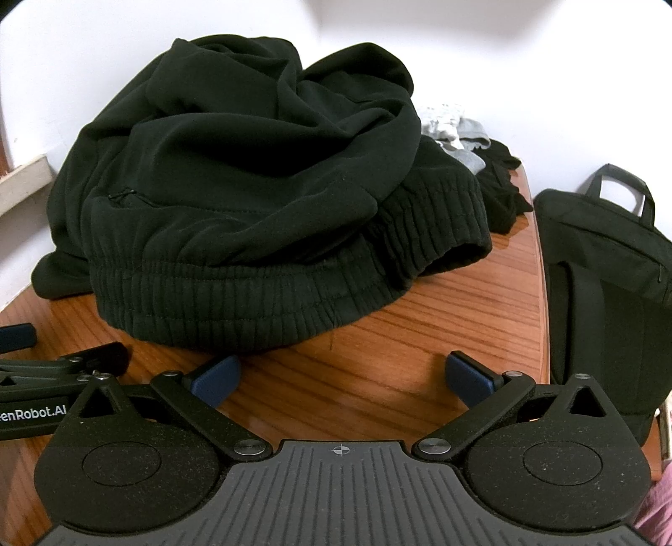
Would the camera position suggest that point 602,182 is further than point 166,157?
Yes

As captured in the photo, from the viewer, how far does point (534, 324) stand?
6.89 inches

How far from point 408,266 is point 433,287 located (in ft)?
0.160

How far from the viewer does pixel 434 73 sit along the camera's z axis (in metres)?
0.449

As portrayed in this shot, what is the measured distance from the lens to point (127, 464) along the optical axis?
0.044m

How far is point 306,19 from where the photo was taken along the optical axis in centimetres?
41.6

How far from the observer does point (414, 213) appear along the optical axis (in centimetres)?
15.5

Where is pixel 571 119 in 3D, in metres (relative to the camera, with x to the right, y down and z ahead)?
(0.418, -0.306, 0.400)

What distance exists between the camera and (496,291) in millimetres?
199

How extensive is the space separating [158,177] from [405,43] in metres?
0.516

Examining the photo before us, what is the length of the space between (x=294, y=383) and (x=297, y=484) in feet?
0.347

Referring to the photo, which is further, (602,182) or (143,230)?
(602,182)

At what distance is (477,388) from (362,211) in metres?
0.088

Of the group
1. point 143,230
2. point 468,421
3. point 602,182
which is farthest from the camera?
point 602,182

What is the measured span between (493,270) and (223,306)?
0.613 ft

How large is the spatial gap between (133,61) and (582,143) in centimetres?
72.0

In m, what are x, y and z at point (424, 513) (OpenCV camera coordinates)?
(0.013, 0.037, 0.040)

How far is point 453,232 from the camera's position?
15.2 cm

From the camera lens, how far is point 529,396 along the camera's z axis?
0.075m

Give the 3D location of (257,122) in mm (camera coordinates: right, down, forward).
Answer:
(-46, -88, 147)

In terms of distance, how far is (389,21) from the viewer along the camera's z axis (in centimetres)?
40.2

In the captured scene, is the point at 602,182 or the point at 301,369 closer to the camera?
the point at 301,369

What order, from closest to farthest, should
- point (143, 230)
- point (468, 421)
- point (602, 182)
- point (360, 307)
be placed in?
point (468, 421) → point (143, 230) → point (360, 307) → point (602, 182)
